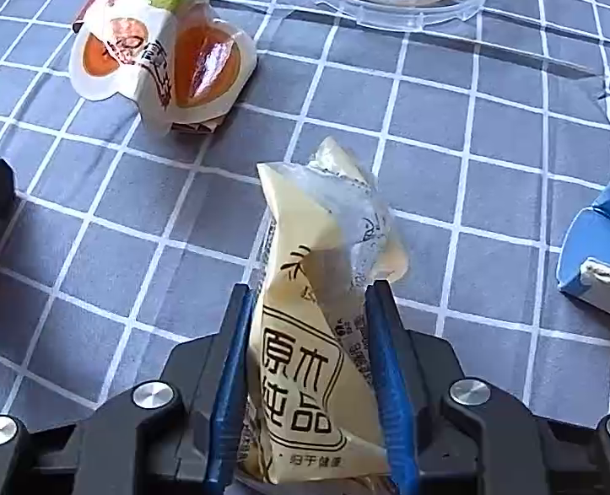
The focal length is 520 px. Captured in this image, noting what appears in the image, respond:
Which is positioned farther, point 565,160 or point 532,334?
point 565,160

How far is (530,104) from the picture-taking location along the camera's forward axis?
16.5cm

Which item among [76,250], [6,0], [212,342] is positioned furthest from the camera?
[6,0]

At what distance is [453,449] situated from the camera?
0.241 feet

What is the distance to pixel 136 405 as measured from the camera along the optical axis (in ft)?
0.26

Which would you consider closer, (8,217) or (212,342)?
(212,342)

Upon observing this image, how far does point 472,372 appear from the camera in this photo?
130 millimetres

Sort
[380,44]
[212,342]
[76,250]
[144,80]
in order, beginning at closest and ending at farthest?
[212,342] → [144,80] → [76,250] → [380,44]

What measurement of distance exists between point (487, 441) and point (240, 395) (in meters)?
0.04

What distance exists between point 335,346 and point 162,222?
7.6 centimetres

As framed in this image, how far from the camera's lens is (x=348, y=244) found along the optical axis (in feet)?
0.35

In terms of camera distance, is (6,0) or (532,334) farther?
(6,0)

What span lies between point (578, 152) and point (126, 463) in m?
0.16

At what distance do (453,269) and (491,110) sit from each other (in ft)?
0.20

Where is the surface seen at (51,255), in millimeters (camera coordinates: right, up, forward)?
(-78, -4, 147)

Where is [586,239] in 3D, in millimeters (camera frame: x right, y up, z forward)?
(85, 0, 141)

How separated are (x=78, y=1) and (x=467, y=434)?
22.3 cm

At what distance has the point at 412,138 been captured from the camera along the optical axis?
6.32 inches

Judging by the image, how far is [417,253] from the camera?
145 mm

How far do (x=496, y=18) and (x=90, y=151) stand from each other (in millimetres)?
163

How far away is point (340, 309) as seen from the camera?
10.5 cm

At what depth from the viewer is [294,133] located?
0.16 m

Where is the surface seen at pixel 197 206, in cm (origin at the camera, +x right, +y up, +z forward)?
(-3.2, 1.2, 15.3)
